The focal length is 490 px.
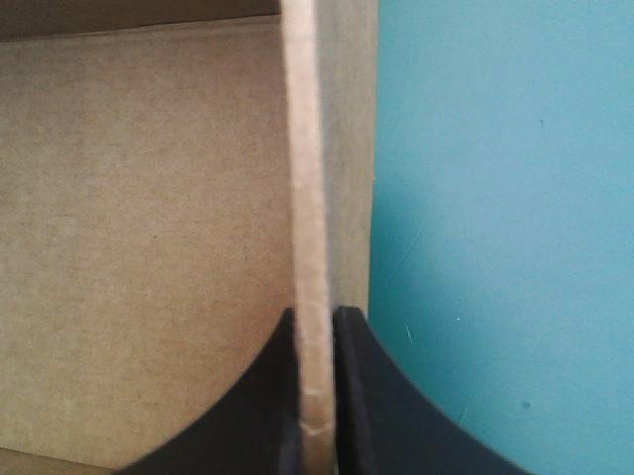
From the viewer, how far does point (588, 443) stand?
0.907 feet

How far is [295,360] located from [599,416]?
26.3cm

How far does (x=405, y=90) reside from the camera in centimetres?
34.1

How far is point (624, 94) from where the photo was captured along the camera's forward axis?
1.003 feet

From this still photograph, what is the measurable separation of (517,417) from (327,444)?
24.2 cm

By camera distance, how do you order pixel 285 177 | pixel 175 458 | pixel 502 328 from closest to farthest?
1. pixel 175 458
2. pixel 285 177
3. pixel 502 328

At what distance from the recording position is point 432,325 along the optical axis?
308mm

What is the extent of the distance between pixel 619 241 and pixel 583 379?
83mm

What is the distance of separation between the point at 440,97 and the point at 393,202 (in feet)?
0.26

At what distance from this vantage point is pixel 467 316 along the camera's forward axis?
0.30 meters

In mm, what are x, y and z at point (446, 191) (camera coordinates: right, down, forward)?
(85, -15, 322)

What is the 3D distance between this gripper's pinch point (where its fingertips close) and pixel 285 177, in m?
0.08

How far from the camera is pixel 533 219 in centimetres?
30.6

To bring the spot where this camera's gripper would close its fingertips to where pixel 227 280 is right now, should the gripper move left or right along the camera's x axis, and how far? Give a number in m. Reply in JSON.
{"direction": "left", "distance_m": 0.036}

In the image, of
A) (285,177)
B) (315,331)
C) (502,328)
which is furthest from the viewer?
(502,328)

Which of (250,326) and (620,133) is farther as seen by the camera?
(620,133)

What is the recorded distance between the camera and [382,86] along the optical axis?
13.59 inches

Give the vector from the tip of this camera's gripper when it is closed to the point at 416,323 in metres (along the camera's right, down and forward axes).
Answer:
(0.062, 0.037, 0.188)

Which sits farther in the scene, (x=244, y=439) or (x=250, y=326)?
(x=250, y=326)

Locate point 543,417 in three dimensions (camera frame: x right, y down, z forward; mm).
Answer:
(131, 117, 284)

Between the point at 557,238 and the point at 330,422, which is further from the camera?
the point at 557,238

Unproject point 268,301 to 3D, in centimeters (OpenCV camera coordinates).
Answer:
(-1.8, 3.3, 18.6)

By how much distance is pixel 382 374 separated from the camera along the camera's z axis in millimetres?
87

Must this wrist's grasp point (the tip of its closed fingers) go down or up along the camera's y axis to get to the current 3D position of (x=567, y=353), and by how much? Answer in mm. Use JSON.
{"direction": "down", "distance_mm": 49}

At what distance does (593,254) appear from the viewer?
0.29 meters

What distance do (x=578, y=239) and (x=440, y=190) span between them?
86mm
